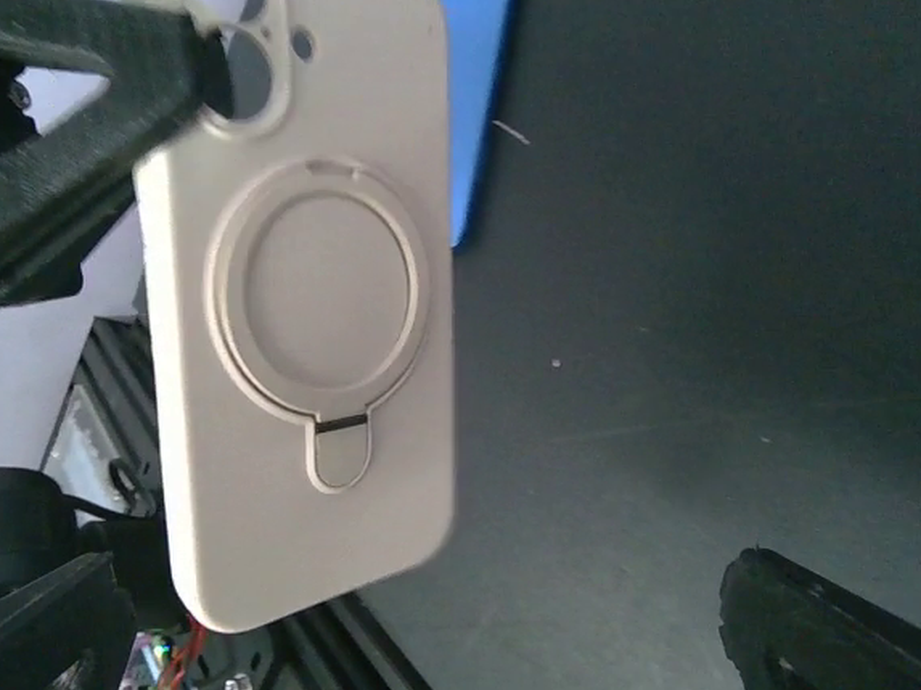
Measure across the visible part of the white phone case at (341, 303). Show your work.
Physical size: about 6.7 cm
Edge pixels: (149, 307), (451, 301)
Size in pixels = sqrt((451 - 149)^2 + (307 - 301)^2) = 302 px
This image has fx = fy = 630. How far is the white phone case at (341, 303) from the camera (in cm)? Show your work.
Distance from the camera = focal length * physical size / size in pixels = 630 * 6.7 / 302 = 14.0 cm
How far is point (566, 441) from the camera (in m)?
0.232
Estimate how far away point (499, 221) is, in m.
0.273
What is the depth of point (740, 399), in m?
0.194
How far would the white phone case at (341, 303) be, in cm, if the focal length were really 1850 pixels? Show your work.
Distance from the camera = focal length * physical size / size in pixels = 1850 * 6.7 / 302 = 41.0 cm
